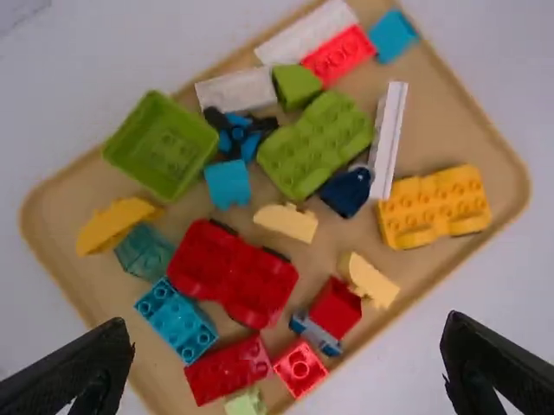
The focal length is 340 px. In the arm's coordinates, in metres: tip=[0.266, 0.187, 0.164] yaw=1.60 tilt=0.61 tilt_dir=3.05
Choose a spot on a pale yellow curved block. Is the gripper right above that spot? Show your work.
Pale yellow curved block: pixel (283, 220)
Going straight down, the gripper lands at: (268, 287)
Gap right in the image ≈ 0.012 m
Gap up in the image ≈ 0.052 m
Image right, in the arm's axes = (cos(yaw), sin(yaw)) = (cos(1.60), sin(1.60)) = (-0.029, 1.000)
Image up, in the arm's axes = (-sin(yaw), cos(yaw)) = (-1.000, -0.029)
Move = gap right × image right + gap up × image up = 0.012 × (-0.029, 1.000) + 0.052 × (-1.000, -0.029) = (-0.052, 0.010) m
Goal = tip + move = (0.266, 0.187) + (-0.052, 0.010) = (0.214, 0.197) m
Length of the move = √((-0.052)² + 0.010²) = 0.053 m
Lined up (within 0.02 m)? 0.053 ≥ 0.02, so no
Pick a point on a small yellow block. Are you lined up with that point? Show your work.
Small yellow block: pixel (108, 226)
Going straight down, the gripper lands at: (268, 287)
Gap right in the image ≈ -0.121 m
Gap up in the image ≈ 0.047 m
Image right, in the arm's axes = (cos(yaw), sin(yaw)) = (cos(1.60), sin(1.60)) = (-0.029, 1.000)
Image up, in the arm's axes = (-sin(yaw), cos(yaw)) = (-1.000, -0.029)
Move = gap right × image right + gap up × image up = -0.121 × (-0.029, 1.000) + 0.047 × (-1.000, -0.029) = (-0.043, -0.122) m
Goal = tip + move = (0.266, 0.187) + (-0.043, -0.122) = (0.223, 0.065) m
Length of the move = √((-0.043)² + (-0.122)²) = 0.129 m
Lined up (within 0.02 m)? 0.129 ≥ 0.02, so no
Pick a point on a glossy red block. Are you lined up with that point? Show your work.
Glossy red block: pixel (341, 54)
Going straight down, the gripper lands at: (268, 287)
Gap right in the image ≈ 0.065 m
Gap up in the image ≈ 0.202 m
Image right, in the arm's axes = (cos(yaw), sin(yaw)) = (cos(1.60), sin(1.60)) = (-0.029, 1.000)
Image up, in the arm's axes = (-sin(yaw), cos(yaw)) = (-1.000, -0.029)
Move = gap right × image right + gap up × image up = 0.065 × (-0.029, 1.000) + 0.202 × (-1.000, -0.029) = (-0.204, 0.059) m
Goal = tip + move = (0.266, 0.187) + (-0.204, 0.059) = (0.062, 0.246) m
Length of the move = √((-0.204)² + 0.059²) = 0.212 m
Lined up (within 0.02 m)? 0.212 ≥ 0.02, so no
